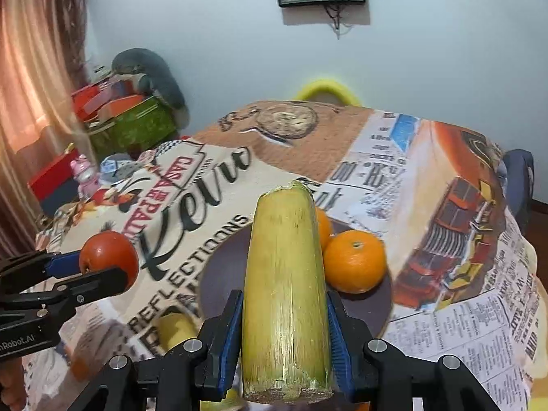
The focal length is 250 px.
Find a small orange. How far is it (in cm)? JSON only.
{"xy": [353, 258], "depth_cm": 22.2}
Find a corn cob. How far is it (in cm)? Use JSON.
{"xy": [285, 343], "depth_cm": 8.4}
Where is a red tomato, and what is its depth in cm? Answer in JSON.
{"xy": [106, 249], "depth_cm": 14.2}
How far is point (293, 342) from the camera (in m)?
0.084
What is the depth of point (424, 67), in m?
0.834
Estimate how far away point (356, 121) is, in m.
0.489
